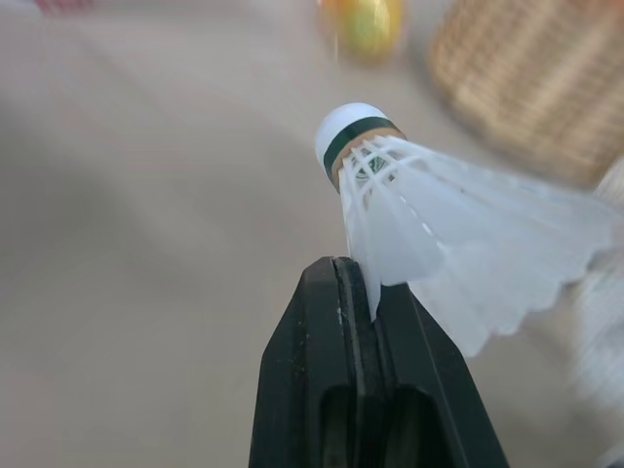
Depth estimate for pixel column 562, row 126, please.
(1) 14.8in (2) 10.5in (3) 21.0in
(2) 10.5in

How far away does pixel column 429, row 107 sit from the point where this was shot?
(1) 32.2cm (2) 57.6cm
(1) 32.2cm

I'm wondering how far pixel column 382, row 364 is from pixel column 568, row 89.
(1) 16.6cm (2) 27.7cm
(2) 27.7cm

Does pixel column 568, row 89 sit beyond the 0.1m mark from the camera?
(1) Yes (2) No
(1) Yes

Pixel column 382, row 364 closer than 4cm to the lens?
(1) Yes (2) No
(2) No

